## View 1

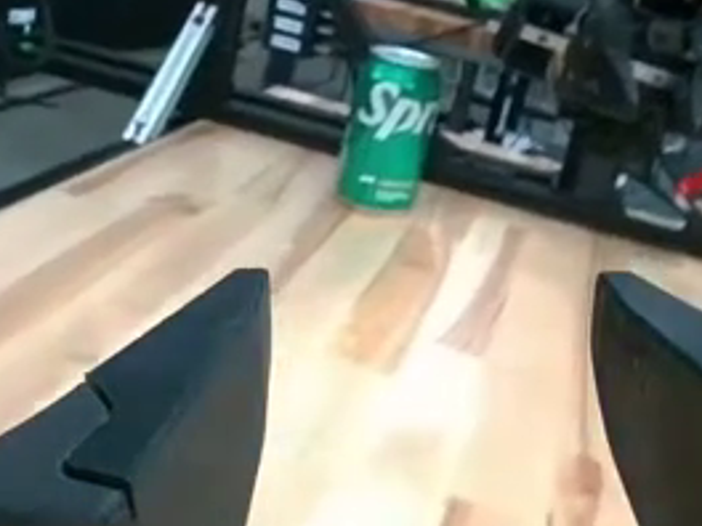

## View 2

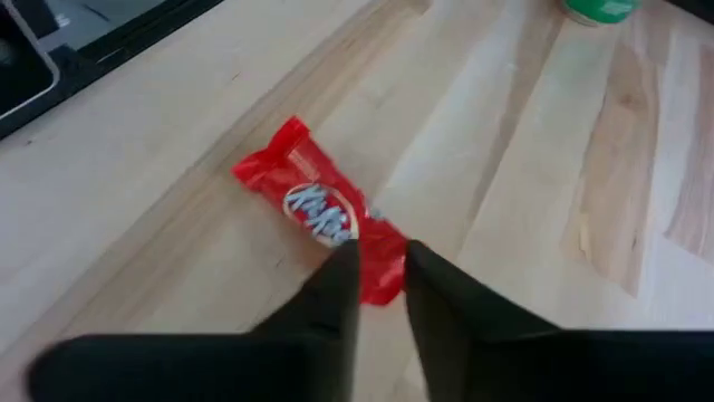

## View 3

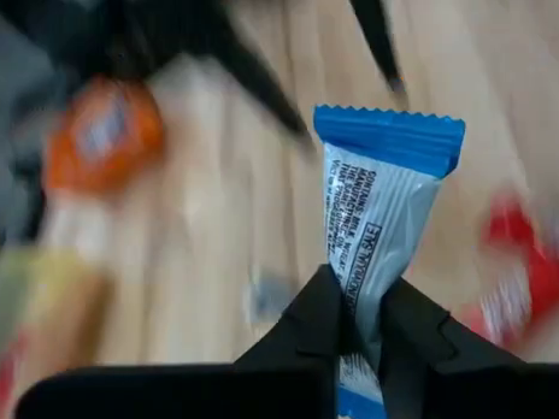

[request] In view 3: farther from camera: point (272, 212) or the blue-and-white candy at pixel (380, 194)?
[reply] point (272, 212)
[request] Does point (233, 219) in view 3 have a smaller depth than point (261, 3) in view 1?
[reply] Yes
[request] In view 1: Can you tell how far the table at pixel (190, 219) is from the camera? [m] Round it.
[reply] 0.59
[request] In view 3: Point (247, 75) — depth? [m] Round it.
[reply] 0.15
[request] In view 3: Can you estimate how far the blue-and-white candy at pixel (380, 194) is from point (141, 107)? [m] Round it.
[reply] 0.44
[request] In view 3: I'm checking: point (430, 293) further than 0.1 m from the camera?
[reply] Yes
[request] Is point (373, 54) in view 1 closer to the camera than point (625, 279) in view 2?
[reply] No
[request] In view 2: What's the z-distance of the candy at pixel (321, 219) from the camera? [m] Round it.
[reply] 0.14
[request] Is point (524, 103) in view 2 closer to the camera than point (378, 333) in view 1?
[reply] Yes
